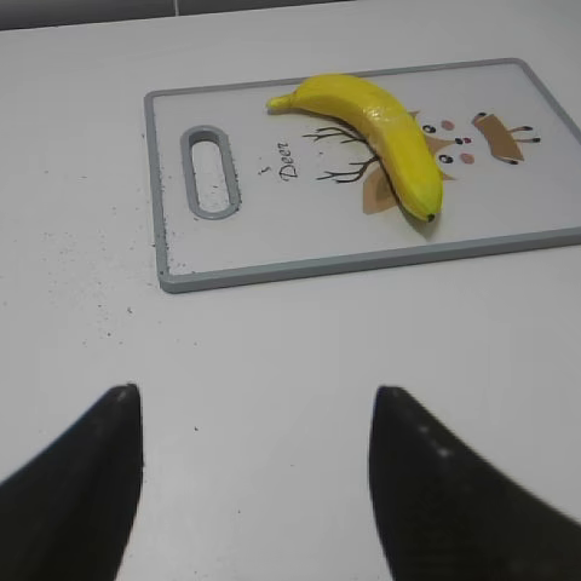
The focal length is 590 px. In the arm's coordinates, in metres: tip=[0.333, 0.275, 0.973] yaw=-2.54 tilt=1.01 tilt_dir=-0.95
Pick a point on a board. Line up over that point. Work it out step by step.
Board: at (253, 230)
Going straight down, the gripper lands: below the picture
Gap right in the picture ≈ -0.001 m
Gap up in the picture ≈ 0.242 m
Picture right, in the arm's axes = (cos(yaw), sin(yaw)) = (cos(-2.54), sin(-2.54)) = (-0.824, -0.566)
Picture up, in the arm's axes = (-sin(yaw), cos(yaw)) = (0.566, -0.824)
Move = gap right · picture right + gap up · picture up = -0.001 · (-0.824, -0.566) + 0.242 · (0.566, -0.824) = (0.138, -0.199) m
Target = tip + move = (0.333, 0.275) + (0.138, -0.199) = (0.471, 0.076) m
Length of the move = √(0.138² + (-0.199)²) = 0.242 m
Lined up already (within 0.02 m)? 0.242 ≥ 0.02, so no
